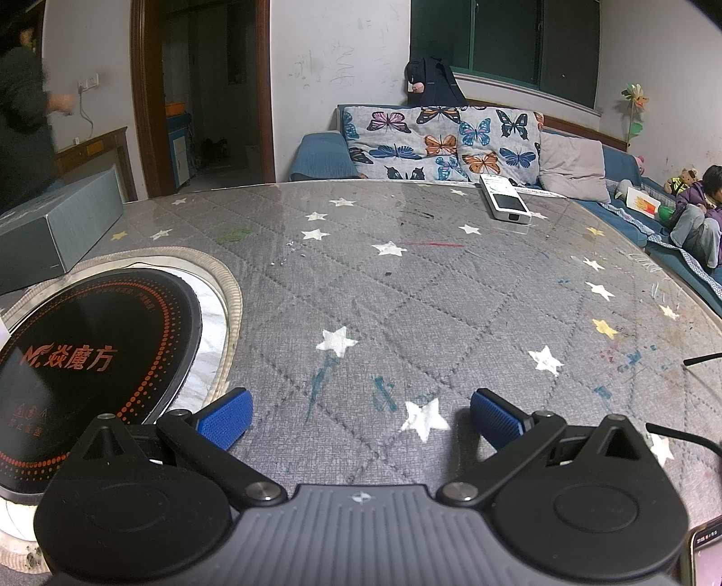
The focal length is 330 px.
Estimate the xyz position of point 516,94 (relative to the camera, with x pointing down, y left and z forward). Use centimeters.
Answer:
(-175.9, -127.7, 211.0)

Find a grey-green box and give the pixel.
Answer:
(54, 226)

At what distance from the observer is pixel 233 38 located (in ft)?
9.150

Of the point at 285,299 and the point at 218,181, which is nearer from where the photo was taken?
the point at 285,299

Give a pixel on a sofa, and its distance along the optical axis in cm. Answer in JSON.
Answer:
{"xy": [451, 135], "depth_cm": 156.3}

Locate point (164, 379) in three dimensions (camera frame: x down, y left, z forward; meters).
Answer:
(0.041, 0.115, 0.170)

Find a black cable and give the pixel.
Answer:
(686, 435)

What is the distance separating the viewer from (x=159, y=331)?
0.202 meters

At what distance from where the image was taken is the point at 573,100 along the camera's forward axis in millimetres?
2238

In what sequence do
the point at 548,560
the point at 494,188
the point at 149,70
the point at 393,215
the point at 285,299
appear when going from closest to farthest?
the point at 548,560, the point at 285,299, the point at 393,215, the point at 494,188, the point at 149,70

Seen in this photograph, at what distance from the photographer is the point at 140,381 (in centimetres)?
16.7

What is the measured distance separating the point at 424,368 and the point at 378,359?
1.01 inches

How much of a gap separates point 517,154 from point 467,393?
1936 millimetres

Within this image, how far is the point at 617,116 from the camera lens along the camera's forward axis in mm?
2019

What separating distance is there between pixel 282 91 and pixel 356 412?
1.947 meters

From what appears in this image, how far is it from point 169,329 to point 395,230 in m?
0.219

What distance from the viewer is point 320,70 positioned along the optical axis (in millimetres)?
1520

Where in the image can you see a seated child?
(700, 212)

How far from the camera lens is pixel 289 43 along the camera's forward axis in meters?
1.389

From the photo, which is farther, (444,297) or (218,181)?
(218,181)

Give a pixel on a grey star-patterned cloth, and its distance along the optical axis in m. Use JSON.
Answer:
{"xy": [406, 280], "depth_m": 0.246}

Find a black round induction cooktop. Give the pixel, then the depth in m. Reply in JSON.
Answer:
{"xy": [90, 356], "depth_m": 0.178}

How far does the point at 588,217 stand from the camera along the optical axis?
407mm
